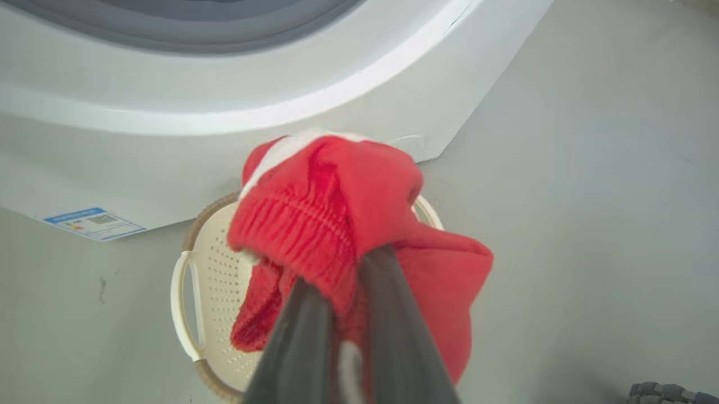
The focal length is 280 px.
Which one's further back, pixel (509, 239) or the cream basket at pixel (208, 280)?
pixel (509, 239)
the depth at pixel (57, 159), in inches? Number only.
10.1
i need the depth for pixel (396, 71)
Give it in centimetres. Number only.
29.7
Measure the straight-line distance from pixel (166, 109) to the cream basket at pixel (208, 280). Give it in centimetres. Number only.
20.9
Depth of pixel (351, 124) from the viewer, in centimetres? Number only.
34.6
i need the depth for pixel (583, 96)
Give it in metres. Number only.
0.726
